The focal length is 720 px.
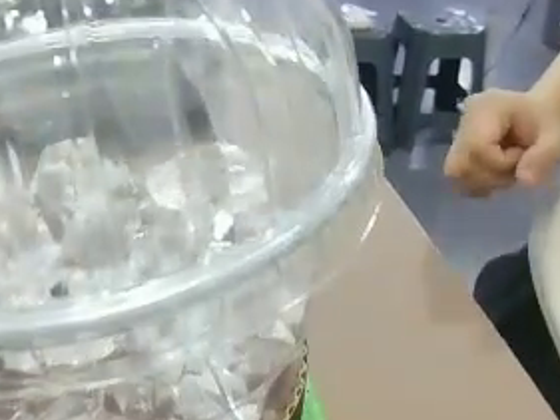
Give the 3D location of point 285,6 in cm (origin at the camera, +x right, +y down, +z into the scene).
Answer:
(0.1, -2.7, 9.5)

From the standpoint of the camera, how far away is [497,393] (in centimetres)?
40.3

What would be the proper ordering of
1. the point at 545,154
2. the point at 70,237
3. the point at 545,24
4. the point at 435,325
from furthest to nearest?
the point at 545,24 → the point at 545,154 → the point at 435,325 → the point at 70,237

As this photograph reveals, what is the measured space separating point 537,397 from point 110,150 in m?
0.381

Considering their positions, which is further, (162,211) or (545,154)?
(545,154)

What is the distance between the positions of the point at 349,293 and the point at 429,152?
80.64 inches

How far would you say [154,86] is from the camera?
0.280 feet

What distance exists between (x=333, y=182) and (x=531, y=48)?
3.629 metres

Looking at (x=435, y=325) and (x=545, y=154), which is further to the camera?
(x=545, y=154)

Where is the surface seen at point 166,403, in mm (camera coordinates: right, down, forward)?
(-14, 24, 88)

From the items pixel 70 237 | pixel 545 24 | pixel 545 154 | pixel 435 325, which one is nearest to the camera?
pixel 70 237

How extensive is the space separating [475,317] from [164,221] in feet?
1.332

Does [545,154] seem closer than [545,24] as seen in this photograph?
Yes

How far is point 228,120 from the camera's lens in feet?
0.289

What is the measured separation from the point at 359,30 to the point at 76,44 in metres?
2.198

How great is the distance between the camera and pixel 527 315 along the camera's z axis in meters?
0.561

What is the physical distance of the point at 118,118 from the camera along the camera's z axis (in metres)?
0.084

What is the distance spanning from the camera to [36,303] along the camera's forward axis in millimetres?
77

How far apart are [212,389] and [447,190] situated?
2.231 meters

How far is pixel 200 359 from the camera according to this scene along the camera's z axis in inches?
3.48

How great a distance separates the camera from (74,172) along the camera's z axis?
0.082m

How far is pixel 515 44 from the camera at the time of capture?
3456 millimetres

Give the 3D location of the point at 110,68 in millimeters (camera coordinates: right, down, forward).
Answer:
(-20, -17, 84)
